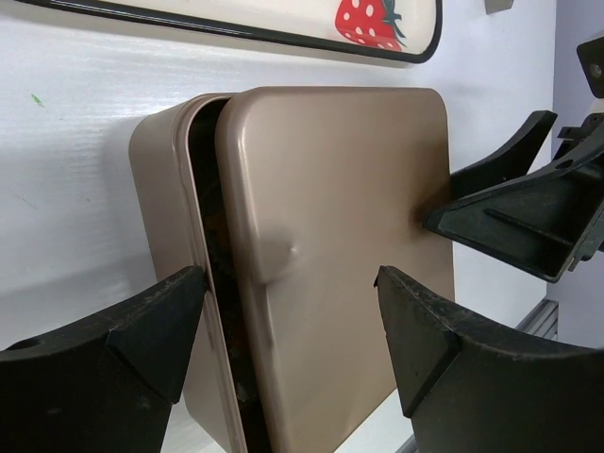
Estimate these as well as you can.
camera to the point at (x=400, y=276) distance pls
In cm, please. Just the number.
12.7
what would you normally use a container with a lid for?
storing things
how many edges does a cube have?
a cube has 12 edges.
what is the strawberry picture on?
the white item with a dark rim
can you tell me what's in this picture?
black gripper fingers are around a brownish square container with its lid partly open, on a white surface near a dark-rimmed item with a strawberry design.
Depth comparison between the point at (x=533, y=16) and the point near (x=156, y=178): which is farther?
point at (x=533, y=16)
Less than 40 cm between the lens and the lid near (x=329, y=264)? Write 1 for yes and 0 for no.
1
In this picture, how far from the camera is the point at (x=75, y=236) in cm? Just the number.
16.4
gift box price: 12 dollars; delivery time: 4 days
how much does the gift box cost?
the gift box costs 12 dollars.
